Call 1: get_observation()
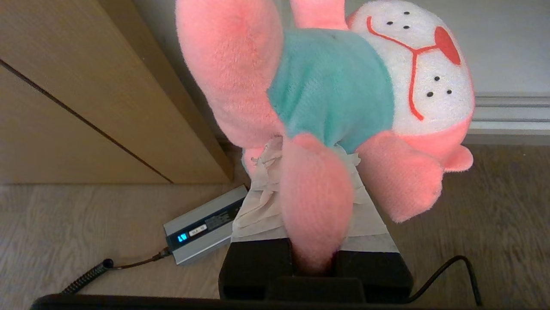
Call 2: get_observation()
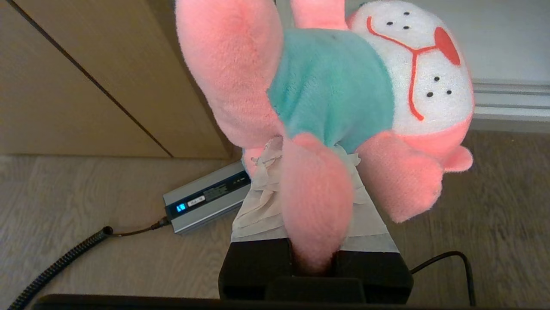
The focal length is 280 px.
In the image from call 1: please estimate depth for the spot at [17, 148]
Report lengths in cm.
54.6cm.

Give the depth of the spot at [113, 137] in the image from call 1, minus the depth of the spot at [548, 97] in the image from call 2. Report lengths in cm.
-23.9cm.

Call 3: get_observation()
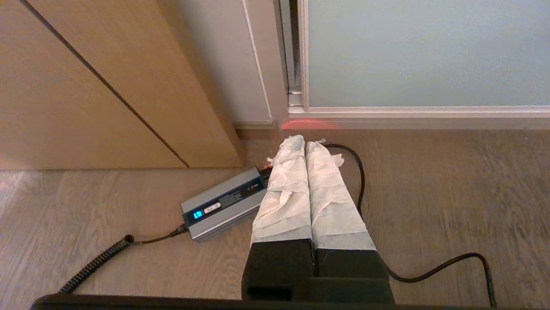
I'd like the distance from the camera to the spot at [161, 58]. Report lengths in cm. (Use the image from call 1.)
35.6cm.

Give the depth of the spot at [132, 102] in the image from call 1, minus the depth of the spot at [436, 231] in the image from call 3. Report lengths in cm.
-29.1cm.

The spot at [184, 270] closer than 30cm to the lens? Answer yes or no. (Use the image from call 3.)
No.

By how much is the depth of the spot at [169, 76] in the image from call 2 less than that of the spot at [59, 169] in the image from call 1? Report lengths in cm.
21.6cm.

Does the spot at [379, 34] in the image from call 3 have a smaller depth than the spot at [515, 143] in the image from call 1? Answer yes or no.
Yes.

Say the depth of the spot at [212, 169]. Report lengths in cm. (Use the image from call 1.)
63.8cm.

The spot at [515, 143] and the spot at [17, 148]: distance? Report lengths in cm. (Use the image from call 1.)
116.9cm.

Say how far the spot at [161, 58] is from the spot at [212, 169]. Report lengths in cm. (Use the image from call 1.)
32.1cm.

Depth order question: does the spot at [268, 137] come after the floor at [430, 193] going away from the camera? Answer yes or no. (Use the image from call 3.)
Yes.

